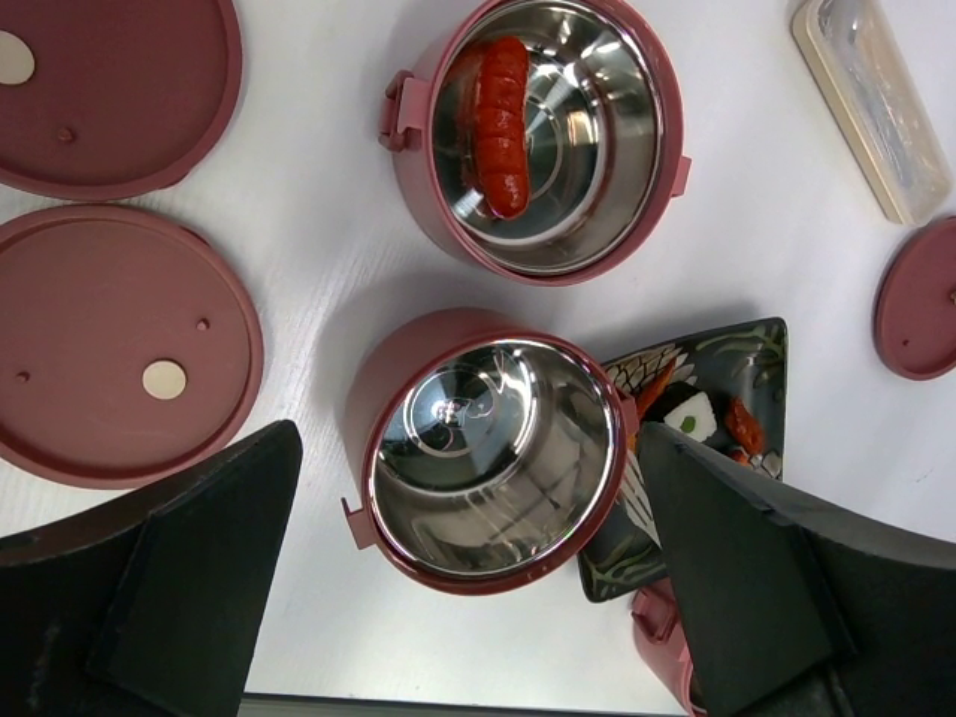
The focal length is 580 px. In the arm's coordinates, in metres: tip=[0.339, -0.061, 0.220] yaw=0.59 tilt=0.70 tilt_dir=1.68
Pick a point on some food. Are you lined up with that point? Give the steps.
Food: at (505, 63)
Where the gripper would land, going straight down: (346, 308)
Offset right in the picture ≈ 0.085 m
Offset up in the picture ≈ 0.132 m
Picture right, in the arm's axes = (cos(yaw), sin(yaw)) = (cos(0.59), sin(0.59)) = (0.831, 0.556)
Picture up, in the arm's axes = (-sin(yaw), cos(yaw)) = (-0.556, 0.831)
Move = offset right · picture right + offset up · picture up = 0.085 · (0.831, 0.556) + 0.132 · (-0.556, 0.831) = (-0.003, 0.157) m
Goal = tip + move = (0.339, -0.061) + (-0.003, 0.157) = (0.336, 0.096) m
Distance to move = √((-0.003)² + 0.157²) = 0.157 m
Lined up (within 0.02 m)? 0.157 ≥ 0.02, so no
